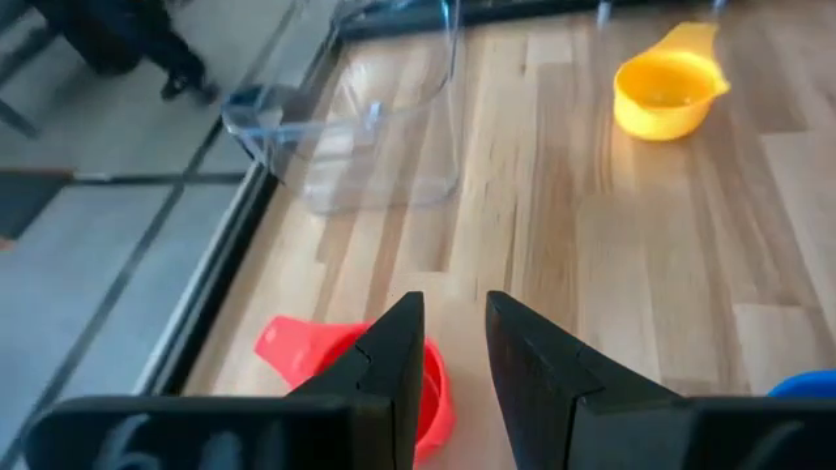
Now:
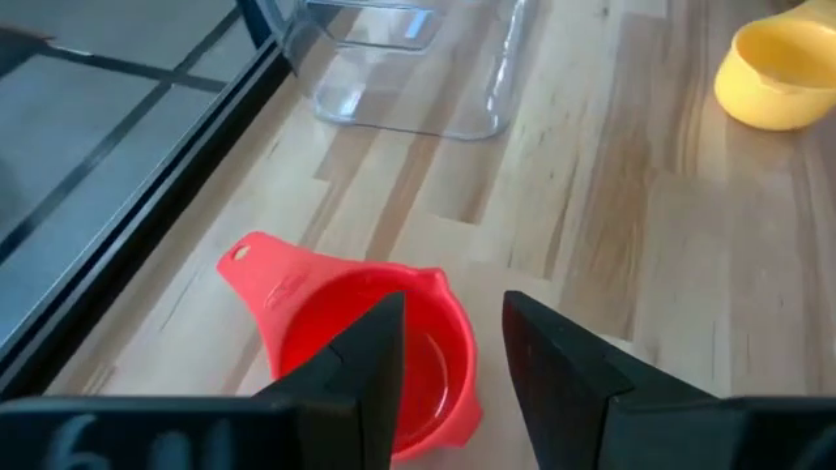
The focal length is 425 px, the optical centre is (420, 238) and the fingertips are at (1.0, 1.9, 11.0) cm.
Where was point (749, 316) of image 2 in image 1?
[666, 300]
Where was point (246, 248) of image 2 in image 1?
[272, 331]
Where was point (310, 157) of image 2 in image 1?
[309, 245]
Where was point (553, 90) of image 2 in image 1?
[489, 147]
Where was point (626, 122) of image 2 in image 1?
[551, 159]
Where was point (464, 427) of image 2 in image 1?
[443, 430]
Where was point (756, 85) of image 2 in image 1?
[643, 110]
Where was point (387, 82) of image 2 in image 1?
[356, 172]
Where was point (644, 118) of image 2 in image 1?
[565, 152]
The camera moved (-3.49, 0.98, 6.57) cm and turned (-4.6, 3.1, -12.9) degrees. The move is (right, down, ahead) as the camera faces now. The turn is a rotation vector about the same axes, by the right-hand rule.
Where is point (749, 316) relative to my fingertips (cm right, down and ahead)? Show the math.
Match in image 1: (666, 300)
Lens distortion: small
Corrected for the turn = (666, 300) rotated by (4.6, -3.1, 12.9) degrees = (618, 313)
Parallax in x = 618 − 749 = -131 px
Pixels from centre = 618 − 420 = 198 px
Depth = (focal length × move right − pixels from centre × move ahead) / parallax = (425 × (-3.49) − 198 × 6.57) / (-131) = (-1483.25 − 1300.86) / (-131) = -2784.11 / (-131) = 21.3 cm
Right of the camera ≈ 16.7 cm
Down from the camera ≈ 4.0 cm
From the fingertips = (right, down, depth) − fingertips = (16.7, 4.0, 21.3) − (1.0, 1.9, 11.0) = (15.7, 2.1, 10.3) cm
Between the fingers? no
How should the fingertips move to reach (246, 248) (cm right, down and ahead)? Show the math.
Match in image 1: (272, 331)
Lens distortion: small
Corrected for the turn = (272, 331) rotated by (4.6, -3.1, 12.9) degrees = (234, 260)
Parallax in x = 234 − 246 = -12 px
Pixels from centre = 234 − 420 = -186 px
Depth = (focal length × move right − pixels from centre × move ahead) / parallax = (425 × (-3.49) − (-186) × 6.57) / (-12) = (-1483.25 − (-1222.02)) / (-12) = -261.23 / (-12) = 21.8 cm
Right of the camera = (x − centre x) × depth / focal length = (246 − 420) × 21.8 / 425 = -8.9 cm
Down from the camera = (y − centre y) × depth / focal length = (248 − 238) × 21.8 / 425 = 0.5 cm
From the fingertips = (right, down, depth) − fingertips = (-8.9, 0.5, 21.8) − (1.0, 1.9, 11.0) = (-9.9, -1.4, 10.8) cm
Between the fingers? no
